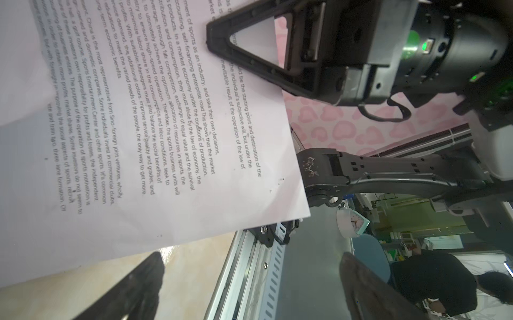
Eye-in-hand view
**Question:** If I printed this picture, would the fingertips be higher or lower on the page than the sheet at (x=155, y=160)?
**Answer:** lower

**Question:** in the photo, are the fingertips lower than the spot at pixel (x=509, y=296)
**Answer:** no

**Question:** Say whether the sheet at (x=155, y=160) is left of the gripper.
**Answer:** yes

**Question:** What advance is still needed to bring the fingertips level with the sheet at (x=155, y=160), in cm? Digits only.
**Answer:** 5.3

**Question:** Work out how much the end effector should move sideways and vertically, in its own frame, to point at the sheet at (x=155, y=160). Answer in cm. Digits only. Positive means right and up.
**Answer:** -6.5, 3.0

